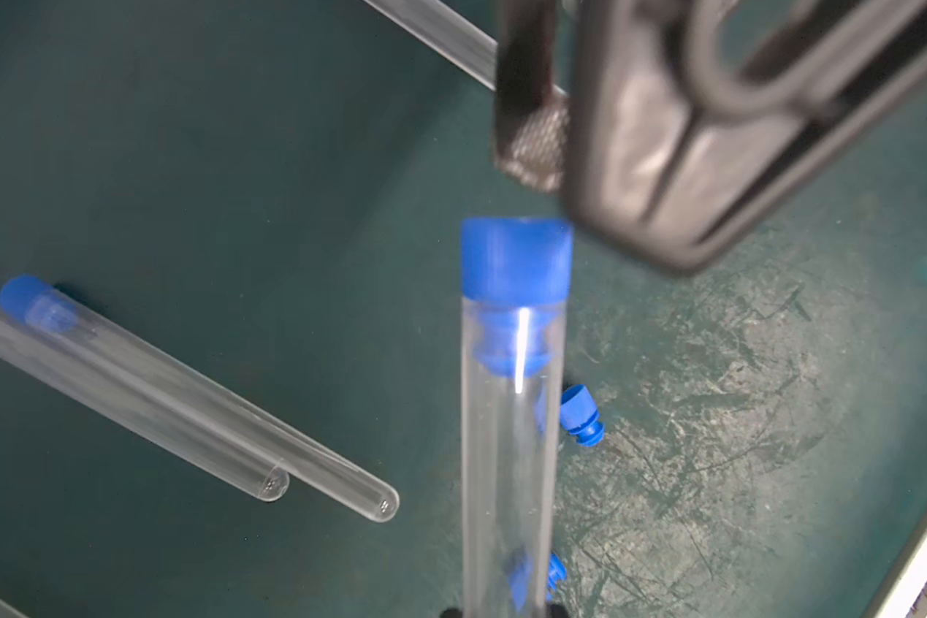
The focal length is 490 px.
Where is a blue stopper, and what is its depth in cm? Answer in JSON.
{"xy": [584, 425], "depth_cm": 18.6}
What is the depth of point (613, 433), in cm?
19.6
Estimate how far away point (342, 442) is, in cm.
18.9
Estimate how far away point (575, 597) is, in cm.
19.6
